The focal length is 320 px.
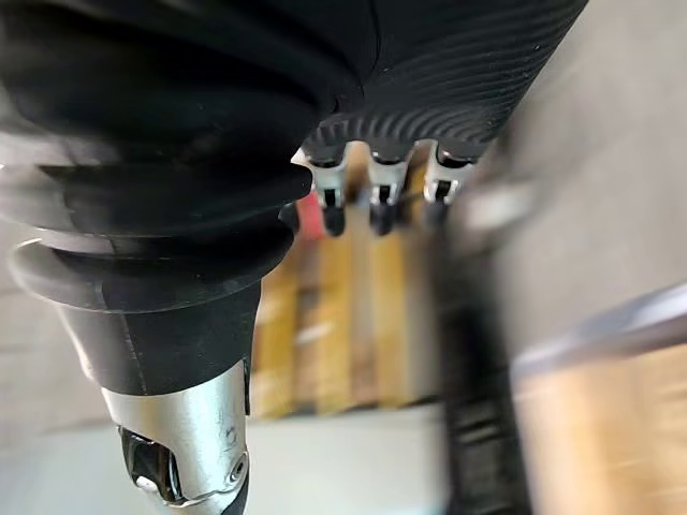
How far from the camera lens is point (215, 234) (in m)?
0.065

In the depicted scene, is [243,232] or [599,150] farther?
[599,150]

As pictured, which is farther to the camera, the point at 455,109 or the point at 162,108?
the point at 455,109

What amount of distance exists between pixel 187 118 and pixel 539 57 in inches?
2.60

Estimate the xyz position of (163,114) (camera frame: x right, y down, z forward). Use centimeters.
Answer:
(-2.1, -2.0, 4.0)

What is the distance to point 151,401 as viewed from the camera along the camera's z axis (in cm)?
8.8

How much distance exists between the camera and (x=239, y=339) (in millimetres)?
91

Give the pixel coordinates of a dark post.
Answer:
[478, 428]

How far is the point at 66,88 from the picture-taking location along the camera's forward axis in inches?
1.43

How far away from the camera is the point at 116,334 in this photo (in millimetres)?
73

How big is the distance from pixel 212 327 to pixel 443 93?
7.5cm

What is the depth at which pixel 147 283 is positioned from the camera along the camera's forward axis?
60mm

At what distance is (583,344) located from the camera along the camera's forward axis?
1.076 ft

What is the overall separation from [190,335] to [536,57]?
0.313ft

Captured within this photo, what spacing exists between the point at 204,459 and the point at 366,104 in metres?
0.114

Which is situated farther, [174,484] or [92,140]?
[174,484]

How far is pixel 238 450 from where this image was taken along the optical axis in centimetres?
11.8

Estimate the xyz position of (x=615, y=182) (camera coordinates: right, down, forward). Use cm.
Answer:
(73.1, -22.9, 83.2)
